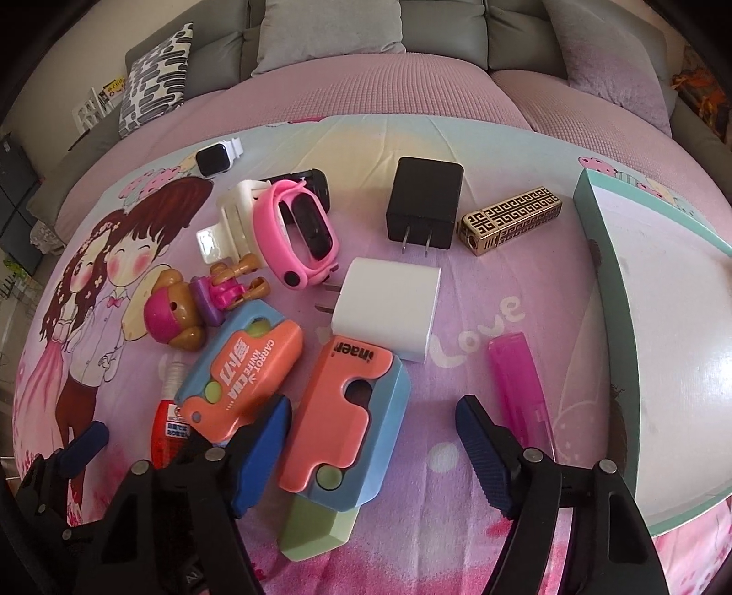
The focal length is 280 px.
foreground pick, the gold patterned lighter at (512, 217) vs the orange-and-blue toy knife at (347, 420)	The orange-and-blue toy knife
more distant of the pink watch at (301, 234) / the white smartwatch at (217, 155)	The white smartwatch
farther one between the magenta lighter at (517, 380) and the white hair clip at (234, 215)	The white hair clip
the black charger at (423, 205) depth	141 mm
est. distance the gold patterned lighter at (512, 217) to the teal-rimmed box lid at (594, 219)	61 mm
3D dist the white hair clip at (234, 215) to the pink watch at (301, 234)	43 mm
